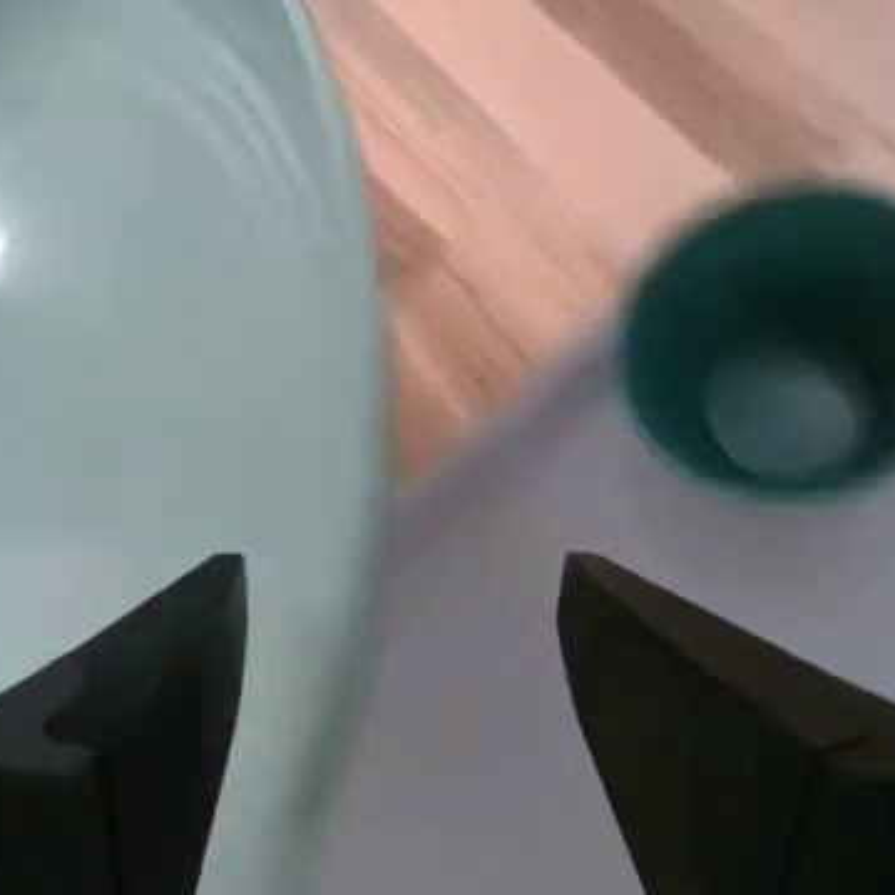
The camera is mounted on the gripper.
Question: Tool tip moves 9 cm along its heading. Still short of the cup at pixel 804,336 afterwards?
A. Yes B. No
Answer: A.

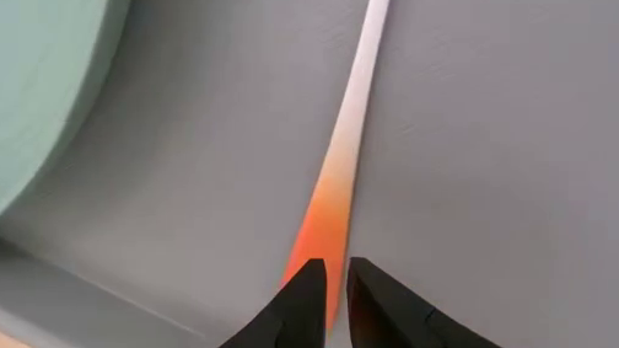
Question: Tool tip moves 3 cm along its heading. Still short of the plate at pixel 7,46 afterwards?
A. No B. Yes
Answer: B.

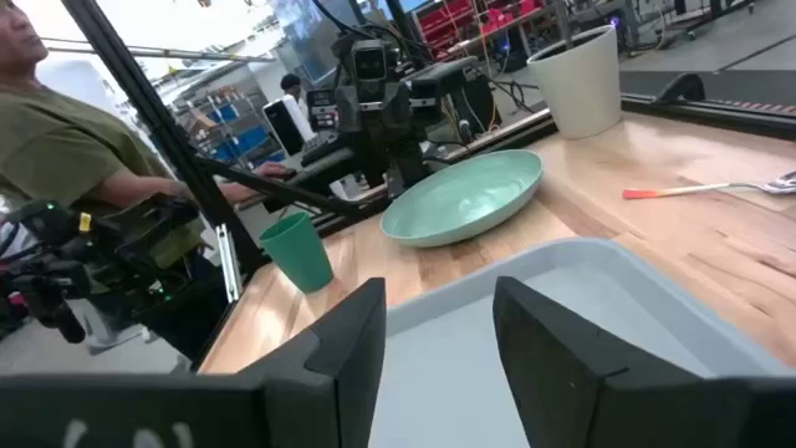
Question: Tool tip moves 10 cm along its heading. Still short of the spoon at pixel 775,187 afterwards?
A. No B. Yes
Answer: B.

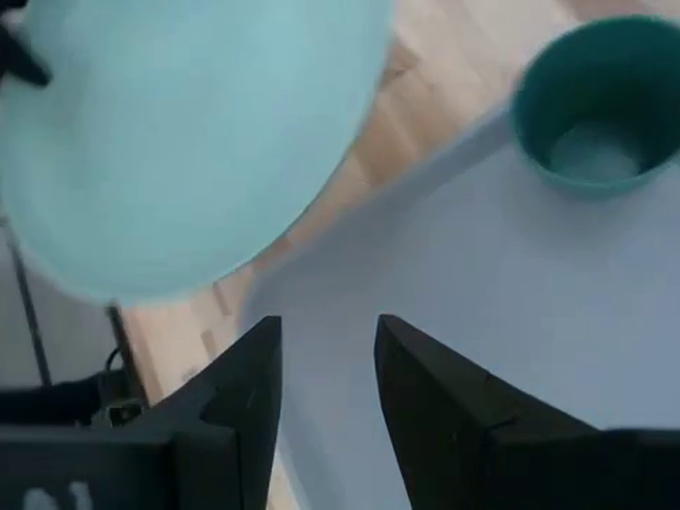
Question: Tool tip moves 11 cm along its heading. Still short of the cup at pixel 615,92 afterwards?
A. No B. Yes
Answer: B.

